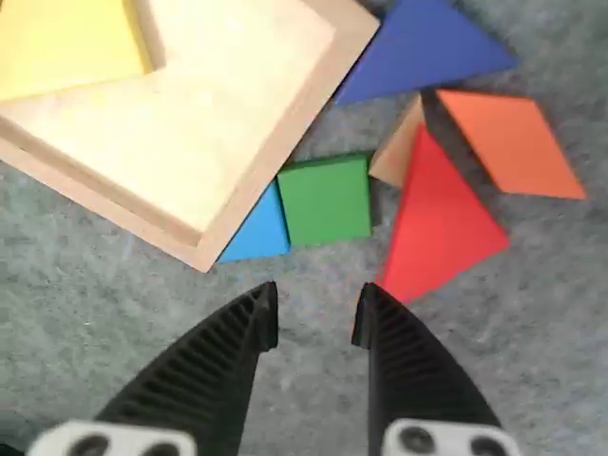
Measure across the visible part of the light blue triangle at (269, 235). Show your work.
Real size ≈ 2.3 cm
Edges: (245, 219), (289, 249)
Size in pixels = √((289 - 245)² + (249 - 219)²) = 53 px
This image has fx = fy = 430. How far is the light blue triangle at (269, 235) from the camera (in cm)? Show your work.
Distance = focal length · real size / size in pixels = 430 · 2.3 / 53 = 18.7 cm
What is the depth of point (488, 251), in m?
0.182
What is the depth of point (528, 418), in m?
0.243
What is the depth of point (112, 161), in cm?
18.0
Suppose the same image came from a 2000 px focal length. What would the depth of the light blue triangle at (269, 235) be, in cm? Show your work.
Distance = focal length · real size / size in pixels = 2000 · 2.3 / 53 = 86.8 cm
